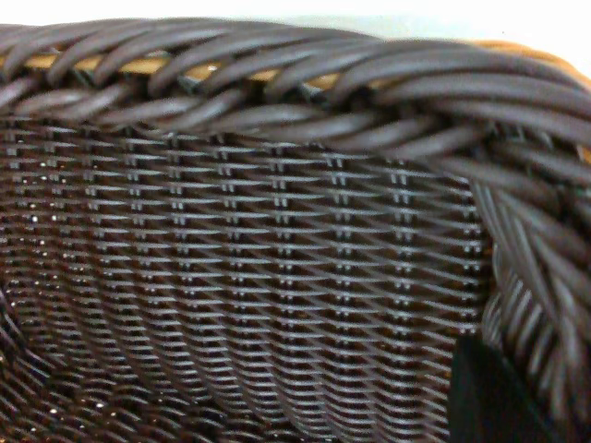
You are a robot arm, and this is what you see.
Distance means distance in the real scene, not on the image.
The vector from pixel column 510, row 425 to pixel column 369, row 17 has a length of 20 cm.
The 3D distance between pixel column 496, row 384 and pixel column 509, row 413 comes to 1 cm.
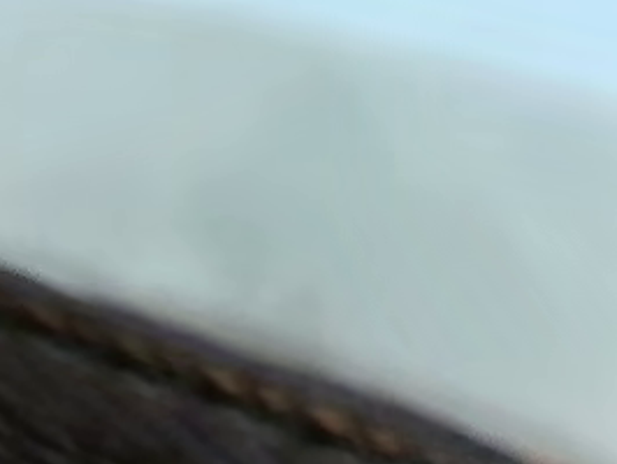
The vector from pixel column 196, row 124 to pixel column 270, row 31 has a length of 4 cm.
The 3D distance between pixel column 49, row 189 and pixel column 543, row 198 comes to 16 cm.
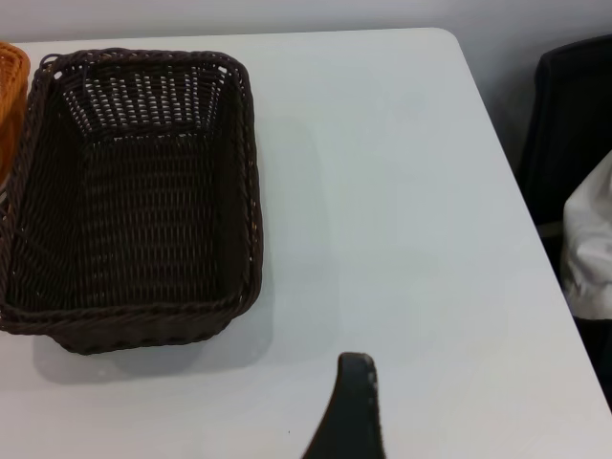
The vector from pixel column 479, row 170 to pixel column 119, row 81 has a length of 38 cm.
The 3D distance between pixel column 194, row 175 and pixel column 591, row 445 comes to 43 cm.
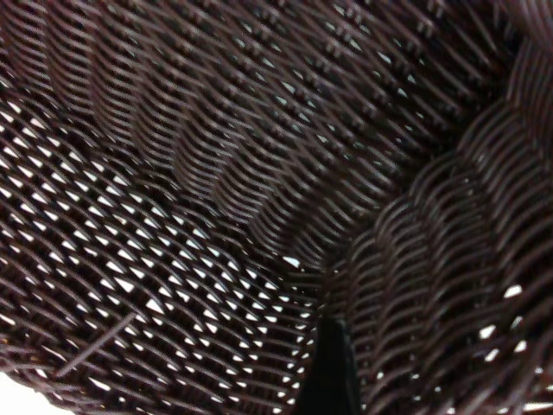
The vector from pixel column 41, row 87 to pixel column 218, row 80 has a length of 10 cm.
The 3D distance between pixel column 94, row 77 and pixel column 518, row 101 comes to 18 cm.
